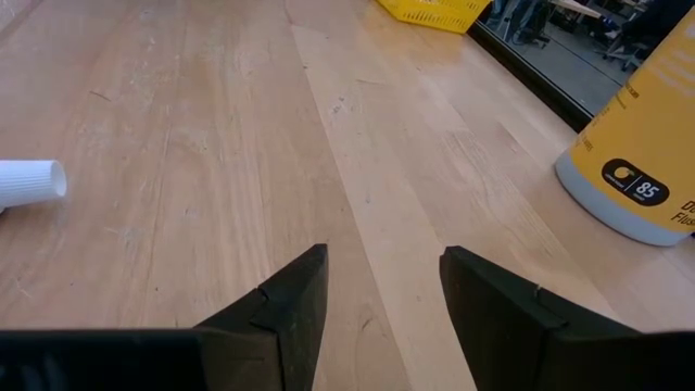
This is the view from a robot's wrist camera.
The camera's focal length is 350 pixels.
Which of the point at x=19, y=227 or the point at x=468, y=168 is the shorter distance from the camera?
(A) the point at x=468, y=168
(B) the point at x=19, y=227

B

Work out how far the point at x=467, y=59 is from the camera's viewpoint.
(A) 0.473 m
(B) 0.189 m
(C) 0.748 m
(D) 0.299 m

A

Depth of the point at x=371, y=315 from the viewer?
(A) 0.154 m
(B) 1.334 m
(C) 0.316 m
(D) 0.650 m

A

Which is the more faraway one, the point at x=92, y=225 or the point at x=551, y=360?
(A) the point at x=92, y=225
(B) the point at x=551, y=360

A

Depth of the point at x=278, y=302 from the viewer?
(A) 0.115 m
(B) 0.068 m

B

Straight-line distance, the point at x=278, y=302 to the point at x=19, y=227?
(A) 0.562 m
(B) 1.164 m
(C) 0.131 m
(D) 0.272 m

C

